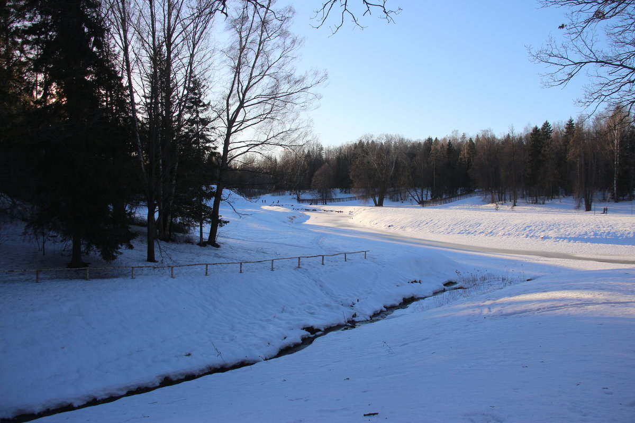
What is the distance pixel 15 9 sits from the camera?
1033 centimetres

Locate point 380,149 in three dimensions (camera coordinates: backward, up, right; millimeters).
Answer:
(-73000, 12664, 12880)

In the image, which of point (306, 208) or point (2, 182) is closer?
point (2, 182)

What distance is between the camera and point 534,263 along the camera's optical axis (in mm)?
21750

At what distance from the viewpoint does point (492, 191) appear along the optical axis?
233 feet

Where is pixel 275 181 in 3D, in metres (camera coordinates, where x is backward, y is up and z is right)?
(-20.08, 1.67, -2.33)

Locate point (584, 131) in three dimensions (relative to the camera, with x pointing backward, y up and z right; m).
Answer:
(-47.16, 10.55, 35.19)

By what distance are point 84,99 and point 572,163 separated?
65937 mm

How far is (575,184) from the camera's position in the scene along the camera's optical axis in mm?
50938

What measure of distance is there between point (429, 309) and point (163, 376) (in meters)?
9.31

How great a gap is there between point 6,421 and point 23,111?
9.22 meters

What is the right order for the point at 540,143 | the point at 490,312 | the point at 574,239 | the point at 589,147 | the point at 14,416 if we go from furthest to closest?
the point at 540,143 → the point at 589,147 → the point at 574,239 → the point at 490,312 → the point at 14,416

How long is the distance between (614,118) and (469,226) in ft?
90.6

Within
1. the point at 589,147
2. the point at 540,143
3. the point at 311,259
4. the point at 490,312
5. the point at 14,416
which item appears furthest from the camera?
the point at 540,143

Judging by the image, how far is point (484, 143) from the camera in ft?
259

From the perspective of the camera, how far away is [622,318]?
7.09m

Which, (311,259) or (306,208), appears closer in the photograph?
(311,259)

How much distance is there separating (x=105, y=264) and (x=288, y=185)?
1009cm

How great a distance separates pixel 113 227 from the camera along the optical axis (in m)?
14.0

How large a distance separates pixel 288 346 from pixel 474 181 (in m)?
77.9

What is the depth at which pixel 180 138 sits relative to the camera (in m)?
15.6

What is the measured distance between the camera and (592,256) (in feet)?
80.2

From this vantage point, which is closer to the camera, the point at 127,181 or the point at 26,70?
the point at 26,70
